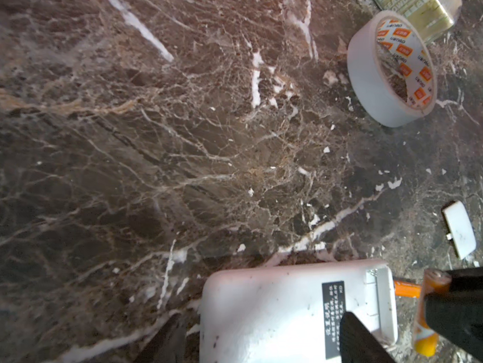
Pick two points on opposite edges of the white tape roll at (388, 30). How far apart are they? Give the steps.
Real size ≈ 8.3 cm
Opposite edges: (367, 23), (415, 119)
Size in pixels = sqrt((415 - 367)^2 + (119 - 23)^2) = 107 px
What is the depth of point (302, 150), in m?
0.17
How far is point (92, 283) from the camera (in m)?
0.10
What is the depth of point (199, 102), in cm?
14.2
